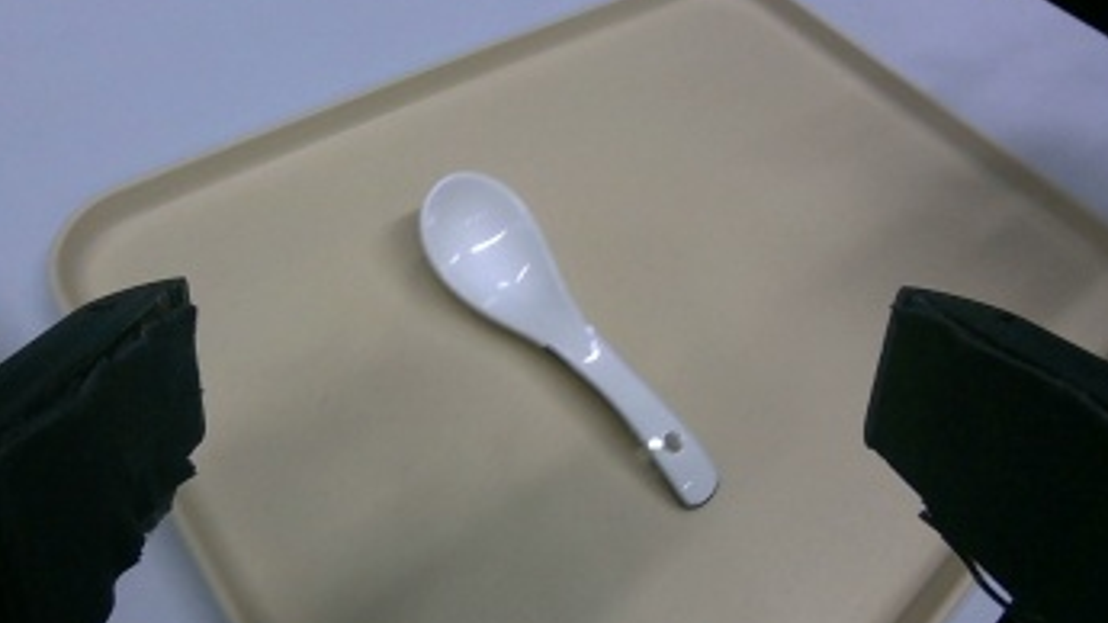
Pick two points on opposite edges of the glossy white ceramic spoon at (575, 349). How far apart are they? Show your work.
Actual span: about 13.8 cm
Opposite edges: (435, 186), (704, 500)
Span in pixels = sqrt((704 - 435)^2 + (500 - 186)^2) = 413 px
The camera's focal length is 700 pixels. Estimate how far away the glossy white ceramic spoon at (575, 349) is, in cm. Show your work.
Distance from the camera = focal length * actual span / span in pixels = 700 * 13.8 / 413 = 23.4 cm
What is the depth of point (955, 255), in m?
0.30
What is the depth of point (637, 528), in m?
0.21
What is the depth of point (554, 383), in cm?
23.8
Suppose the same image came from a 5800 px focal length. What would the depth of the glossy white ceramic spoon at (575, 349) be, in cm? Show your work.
Distance from the camera = focal length * actual span / span in pixels = 5800 * 13.8 / 413 = 193.8 cm
